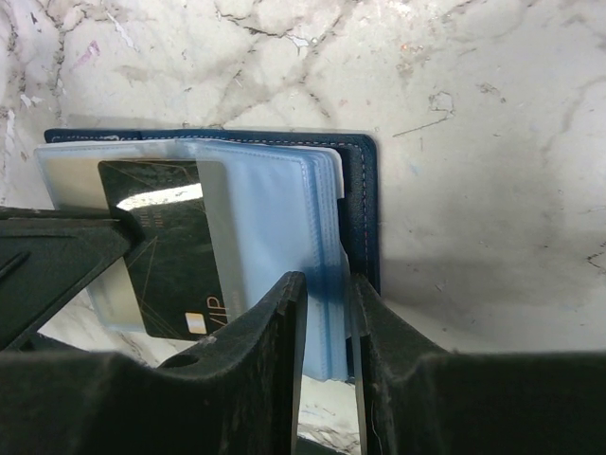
lens-to-spot at <266, 196> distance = 14.6cm
the spot at <169, 273> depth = 18.2cm
the spot at <206, 85> depth (from camera) = 15.5cm
the spot at <266, 196>–the spot at <38, 188> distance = 17.7cm
which farther the spot at <333, 71> vs the spot at <54, 103> = The spot at <54, 103>
depth of the spot at <38, 188> = 25.3cm
the spot at <172, 318> distance from lens = 19.3cm
